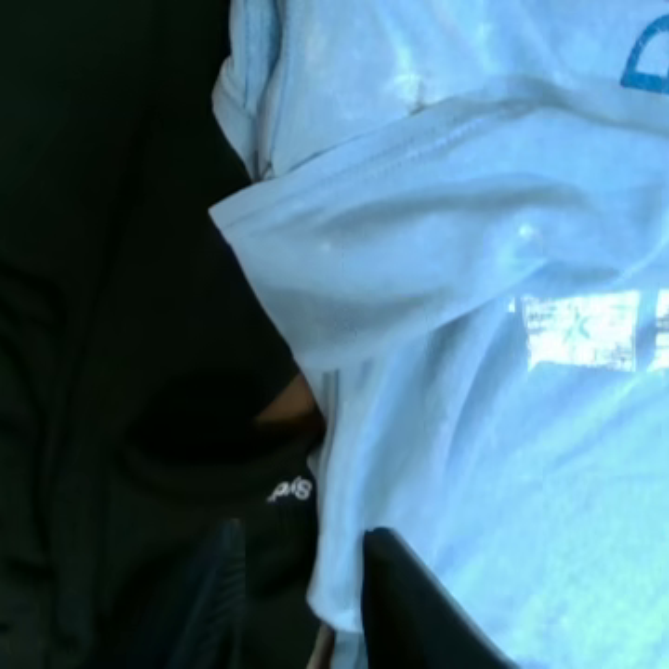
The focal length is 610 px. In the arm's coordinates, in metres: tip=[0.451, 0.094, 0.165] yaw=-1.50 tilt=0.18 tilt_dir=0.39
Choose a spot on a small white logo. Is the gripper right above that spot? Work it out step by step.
Small white logo: pixel (294, 489)
Going straight down, the gripper lands at: (327, 318)
Gap right in the picture ≈ -0.014 m
Gap up in the picture ≈ -0.080 m
Picture right, in the arm's axes = (cos(yaw), sin(yaw)) = (cos(-1.50), sin(-1.50)) = (0.071, -0.997)
Picture up, in the arm's axes = (-sin(yaw), cos(yaw)) = (0.997, 0.071)
Move = gap right × picture right + gap up × picture up = -0.014 × (0.071, -0.997) + (-0.080) × (0.997, 0.071) = (-0.081, 0.008) m
Target = tip + move = (0.451, 0.094) + (-0.081, 0.008) = (0.370, 0.102) m
Distance to move = √((-0.081)² + 0.008²) = 0.081 m
Lined up (within 0.02 m)? 0.081 ≥ 0.02, so no
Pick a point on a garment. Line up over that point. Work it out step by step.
Garment: pixel (571, 253)
Going straight down, the gripper lands at: (327, 318)
Gap right in the picture ≈ 0.092 m
Gap up in the picture ≈ 0.027 m
Picture right, in the arm's axes = (cos(yaw), sin(yaw)) = (cos(-1.50), sin(-1.50)) = (0.071, -0.997)
Picture up, in the arm's axes = (-sin(yaw), cos(yaw)) = (0.997, 0.071)
Move = gap right × picture right + gap up × picture up = 0.092 × (0.071, -0.997) + 0.027 × (0.997, 0.071) = (0.033, -0.090) m
Target = tip + move = (0.451, 0.094) + (0.033, -0.090) = (0.484, 0.004) m
Distance to move = √(0.033² + (-0.090)²) = 0.096 m
Lined up before the move (within 0.02 m)? 0.096 ≥ 0.02, so no
